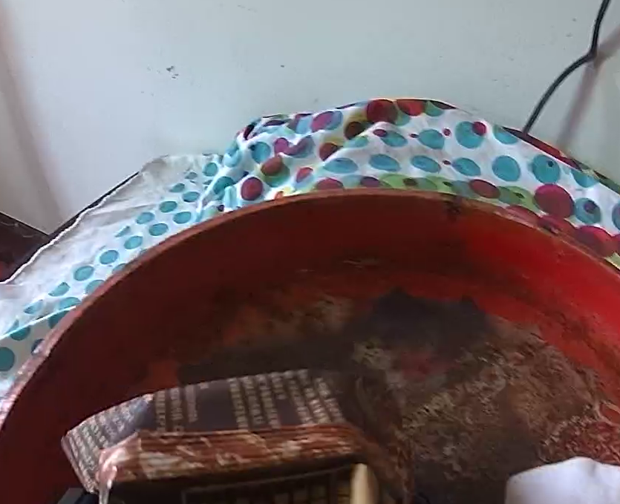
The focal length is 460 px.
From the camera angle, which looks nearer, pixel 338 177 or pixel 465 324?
pixel 465 324

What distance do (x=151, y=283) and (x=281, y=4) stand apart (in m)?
0.383

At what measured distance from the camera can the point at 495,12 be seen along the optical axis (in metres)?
0.342

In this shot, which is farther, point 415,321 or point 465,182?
point 465,182

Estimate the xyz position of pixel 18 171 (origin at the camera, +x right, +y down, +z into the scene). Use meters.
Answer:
(-0.724, -0.252, 0.996)

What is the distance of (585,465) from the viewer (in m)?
0.117

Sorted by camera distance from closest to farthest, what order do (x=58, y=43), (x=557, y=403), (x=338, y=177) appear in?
(x=557, y=403)
(x=338, y=177)
(x=58, y=43)

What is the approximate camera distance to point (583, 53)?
31.7cm

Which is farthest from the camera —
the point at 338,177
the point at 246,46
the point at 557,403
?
the point at 246,46

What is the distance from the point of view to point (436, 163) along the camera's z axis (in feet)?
1.139

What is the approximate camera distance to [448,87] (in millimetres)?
410

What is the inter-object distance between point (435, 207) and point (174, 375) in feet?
0.502

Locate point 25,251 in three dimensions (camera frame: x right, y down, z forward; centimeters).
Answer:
(-80.2, -4.2, 113.2)

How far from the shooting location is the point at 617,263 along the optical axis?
269 millimetres

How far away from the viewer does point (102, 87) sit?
2.164ft

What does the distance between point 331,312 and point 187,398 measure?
5.00 inches

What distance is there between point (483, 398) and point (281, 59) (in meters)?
0.425

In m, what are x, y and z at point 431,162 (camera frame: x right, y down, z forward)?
(0.094, -0.073, 0.347)

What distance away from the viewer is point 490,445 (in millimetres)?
167

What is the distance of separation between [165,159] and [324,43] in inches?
12.15

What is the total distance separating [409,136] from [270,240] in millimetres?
201

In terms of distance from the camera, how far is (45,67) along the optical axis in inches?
27.51

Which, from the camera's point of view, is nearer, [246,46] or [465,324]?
[465,324]
